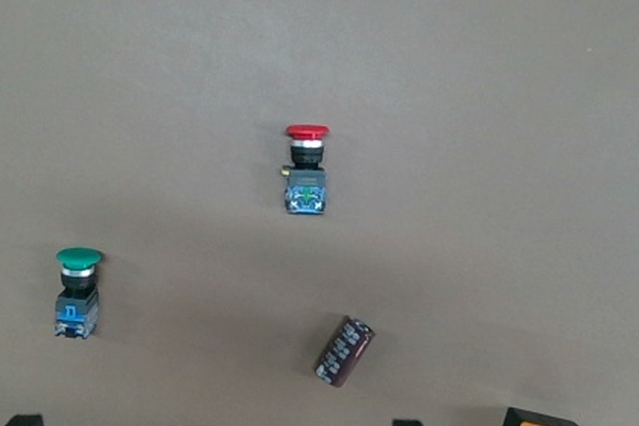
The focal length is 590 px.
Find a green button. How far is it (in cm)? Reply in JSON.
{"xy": [78, 259], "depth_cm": 52.7}
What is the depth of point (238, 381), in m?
0.579
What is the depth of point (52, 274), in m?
0.566
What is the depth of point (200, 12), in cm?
52.8
